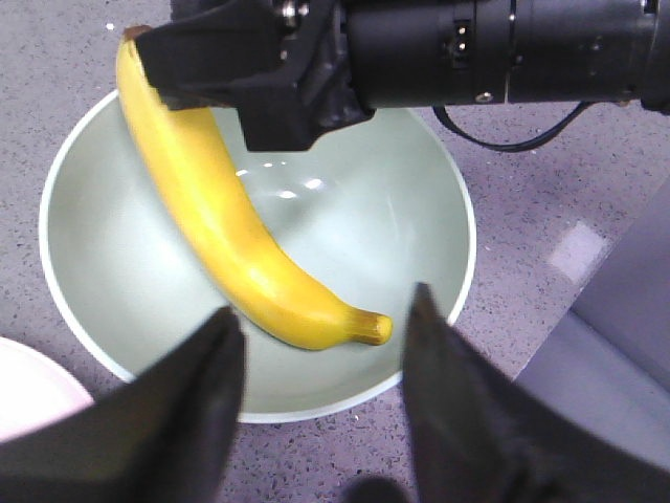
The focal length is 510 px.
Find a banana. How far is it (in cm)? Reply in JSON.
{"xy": [180, 144], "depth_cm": 24.5}
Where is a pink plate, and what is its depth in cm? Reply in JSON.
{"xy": [40, 393], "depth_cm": 25.2}
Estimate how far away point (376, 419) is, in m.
0.289
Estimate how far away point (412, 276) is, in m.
0.277
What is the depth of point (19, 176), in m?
0.330
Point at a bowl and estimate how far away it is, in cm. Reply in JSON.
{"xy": [369, 209], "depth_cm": 31.5}
